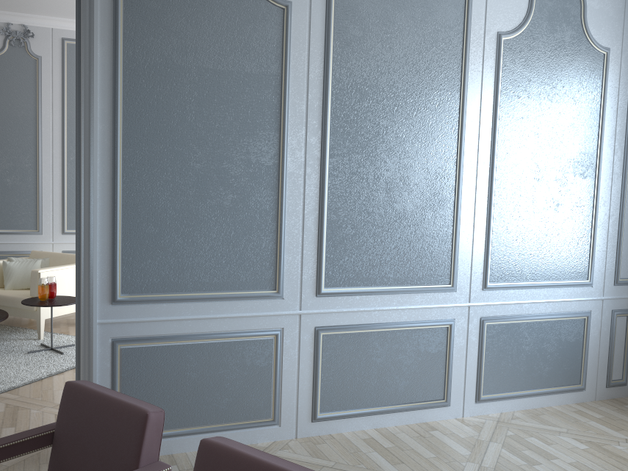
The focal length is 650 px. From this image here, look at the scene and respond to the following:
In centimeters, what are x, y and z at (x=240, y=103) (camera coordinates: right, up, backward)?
(-35, 62, -309)

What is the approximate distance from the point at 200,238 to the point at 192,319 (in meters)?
0.39

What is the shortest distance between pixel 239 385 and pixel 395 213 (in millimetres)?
1199

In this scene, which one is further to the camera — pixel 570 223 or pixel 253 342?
pixel 570 223

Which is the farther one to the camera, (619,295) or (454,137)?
(619,295)

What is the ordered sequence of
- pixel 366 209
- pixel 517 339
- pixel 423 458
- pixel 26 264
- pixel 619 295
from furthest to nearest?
pixel 26 264
pixel 619 295
pixel 517 339
pixel 366 209
pixel 423 458

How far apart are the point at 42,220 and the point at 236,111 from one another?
383 centimetres

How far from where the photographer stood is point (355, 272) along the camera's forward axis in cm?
340

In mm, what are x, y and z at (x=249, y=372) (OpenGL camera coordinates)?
(-321, -682, -3229)

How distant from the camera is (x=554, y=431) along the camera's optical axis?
141 inches

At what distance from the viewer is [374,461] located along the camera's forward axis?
311 cm

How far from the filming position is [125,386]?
3.01 meters

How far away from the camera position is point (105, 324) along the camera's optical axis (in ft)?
9.68

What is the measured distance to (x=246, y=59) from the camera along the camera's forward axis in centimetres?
309

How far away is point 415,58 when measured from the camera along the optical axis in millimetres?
3423

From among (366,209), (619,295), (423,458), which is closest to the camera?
(423,458)

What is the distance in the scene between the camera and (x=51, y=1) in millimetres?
5438

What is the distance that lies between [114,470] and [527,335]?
105 inches

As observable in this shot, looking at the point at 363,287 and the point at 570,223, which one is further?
the point at 570,223

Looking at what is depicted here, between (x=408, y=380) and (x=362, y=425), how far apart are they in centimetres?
35

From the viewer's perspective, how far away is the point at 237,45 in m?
3.06

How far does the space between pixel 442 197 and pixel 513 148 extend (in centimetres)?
54

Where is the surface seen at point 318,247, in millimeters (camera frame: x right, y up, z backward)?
(22, -64, -3306)
